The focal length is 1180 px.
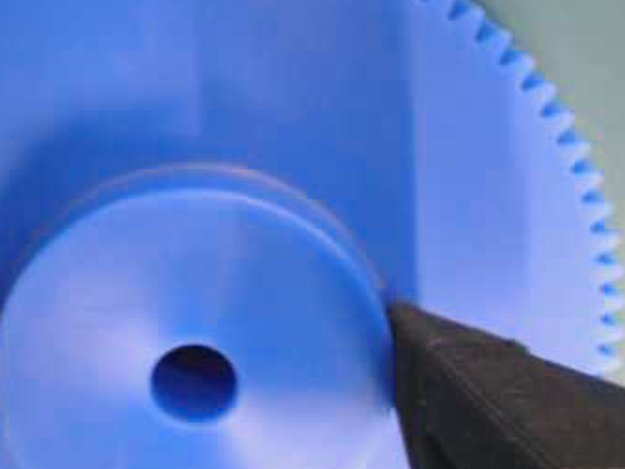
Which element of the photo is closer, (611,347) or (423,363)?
(423,363)

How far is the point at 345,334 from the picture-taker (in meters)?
0.16

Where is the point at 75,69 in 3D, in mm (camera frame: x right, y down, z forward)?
(-32, -22, 157)

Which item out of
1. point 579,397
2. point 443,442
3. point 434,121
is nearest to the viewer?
point 579,397

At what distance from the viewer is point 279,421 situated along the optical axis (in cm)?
16.5

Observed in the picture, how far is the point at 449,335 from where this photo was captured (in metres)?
0.15

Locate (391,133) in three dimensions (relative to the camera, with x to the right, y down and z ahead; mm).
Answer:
(11, -14, 164)

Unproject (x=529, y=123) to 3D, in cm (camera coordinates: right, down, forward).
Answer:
(3.0, -1.5, 16.5)

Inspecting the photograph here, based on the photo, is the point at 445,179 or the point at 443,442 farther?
the point at 445,179

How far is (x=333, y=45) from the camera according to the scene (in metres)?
0.16

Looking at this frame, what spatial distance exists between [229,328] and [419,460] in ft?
0.10

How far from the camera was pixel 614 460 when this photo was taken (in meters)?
0.10

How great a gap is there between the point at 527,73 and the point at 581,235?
0.079 ft

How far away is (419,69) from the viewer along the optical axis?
0.16 meters

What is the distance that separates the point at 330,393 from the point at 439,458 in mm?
21

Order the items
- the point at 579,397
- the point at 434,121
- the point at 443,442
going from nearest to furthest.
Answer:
the point at 579,397
the point at 443,442
the point at 434,121

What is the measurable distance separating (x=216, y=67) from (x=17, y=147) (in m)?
0.03

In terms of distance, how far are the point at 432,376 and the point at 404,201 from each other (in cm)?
3.1

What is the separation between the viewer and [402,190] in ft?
0.55

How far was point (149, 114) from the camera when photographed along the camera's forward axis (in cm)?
15.9

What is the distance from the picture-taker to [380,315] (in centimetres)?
16.2
